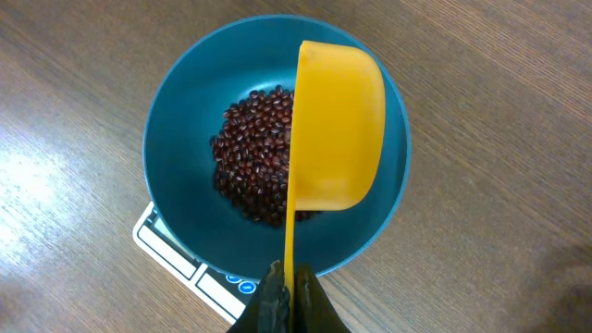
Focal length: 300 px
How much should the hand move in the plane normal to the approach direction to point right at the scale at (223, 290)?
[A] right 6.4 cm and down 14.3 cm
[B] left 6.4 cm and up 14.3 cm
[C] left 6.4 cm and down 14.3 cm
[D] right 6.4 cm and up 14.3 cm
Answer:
C
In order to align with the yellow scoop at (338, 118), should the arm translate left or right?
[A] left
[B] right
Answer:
B
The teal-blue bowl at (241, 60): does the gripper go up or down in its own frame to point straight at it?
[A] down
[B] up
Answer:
B
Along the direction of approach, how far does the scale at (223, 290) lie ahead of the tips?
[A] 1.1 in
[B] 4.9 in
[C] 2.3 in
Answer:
B
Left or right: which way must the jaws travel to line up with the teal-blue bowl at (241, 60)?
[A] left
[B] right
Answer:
A
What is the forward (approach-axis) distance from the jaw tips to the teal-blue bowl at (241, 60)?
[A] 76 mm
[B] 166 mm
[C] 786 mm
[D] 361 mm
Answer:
B
